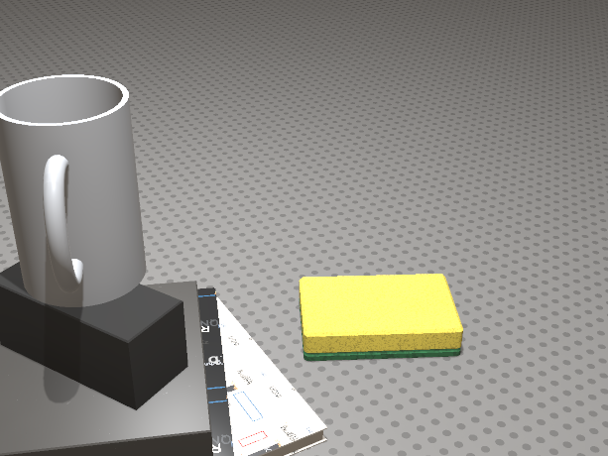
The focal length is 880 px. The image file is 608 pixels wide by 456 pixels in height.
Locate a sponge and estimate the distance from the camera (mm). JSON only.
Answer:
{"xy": [378, 317], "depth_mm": 614}

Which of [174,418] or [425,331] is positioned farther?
[425,331]

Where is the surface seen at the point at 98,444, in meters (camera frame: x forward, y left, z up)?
(0.462, 0.108, -0.114)

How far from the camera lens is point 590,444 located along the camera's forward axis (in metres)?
0.541

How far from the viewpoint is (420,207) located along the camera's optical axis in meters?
0.801

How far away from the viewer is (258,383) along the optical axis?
57.3 centimetres

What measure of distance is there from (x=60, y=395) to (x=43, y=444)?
0.126 ft

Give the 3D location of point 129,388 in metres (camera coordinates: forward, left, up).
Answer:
(0.476, 0.094, -0.087)

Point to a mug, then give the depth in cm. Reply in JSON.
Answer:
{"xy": [88, 181], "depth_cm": 44.9}

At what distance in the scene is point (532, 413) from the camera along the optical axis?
56.5cm

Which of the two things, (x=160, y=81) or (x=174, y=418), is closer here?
(x=174, y=418)

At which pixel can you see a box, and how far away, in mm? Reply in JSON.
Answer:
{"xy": [96, 337], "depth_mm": 472}

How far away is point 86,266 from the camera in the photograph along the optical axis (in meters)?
0.472

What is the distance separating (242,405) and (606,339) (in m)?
0.273

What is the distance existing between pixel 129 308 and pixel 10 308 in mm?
76

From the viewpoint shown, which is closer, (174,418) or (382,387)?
(174,418)

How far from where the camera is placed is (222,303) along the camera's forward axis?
65.0 cm

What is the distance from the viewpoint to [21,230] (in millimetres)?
469

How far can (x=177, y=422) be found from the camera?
18.70 inches

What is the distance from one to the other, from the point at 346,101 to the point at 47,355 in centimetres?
58.9
